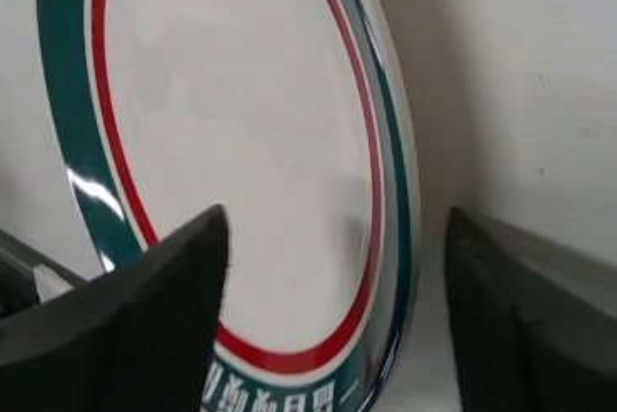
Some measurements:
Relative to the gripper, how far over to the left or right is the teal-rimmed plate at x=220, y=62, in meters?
Left 0.036 meters.
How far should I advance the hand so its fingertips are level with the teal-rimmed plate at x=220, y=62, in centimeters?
6.0 centimeters.
